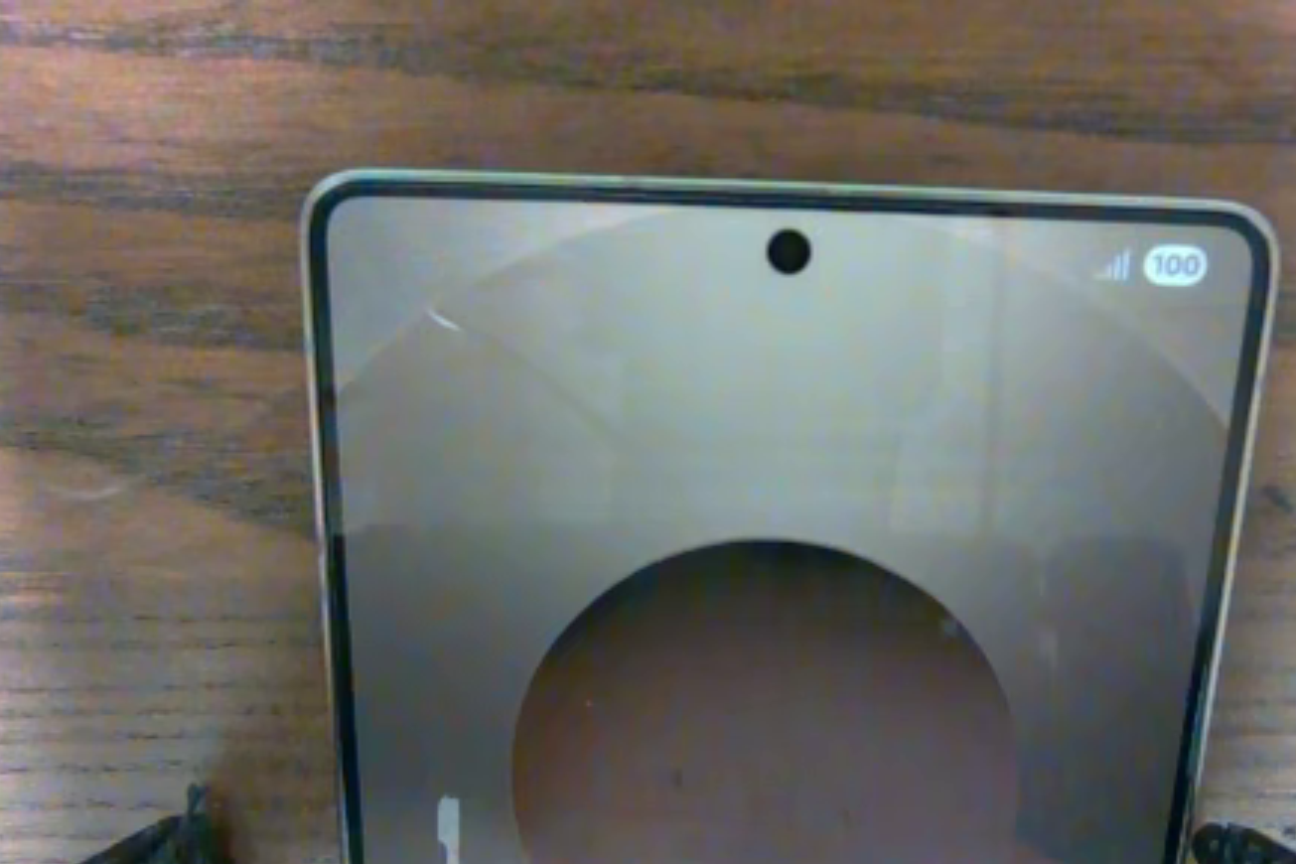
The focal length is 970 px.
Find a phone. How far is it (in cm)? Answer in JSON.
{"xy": [785, 445], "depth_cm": 8.5}
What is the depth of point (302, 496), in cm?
8.9
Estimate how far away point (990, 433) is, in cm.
8.5
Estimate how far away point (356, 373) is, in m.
0.08
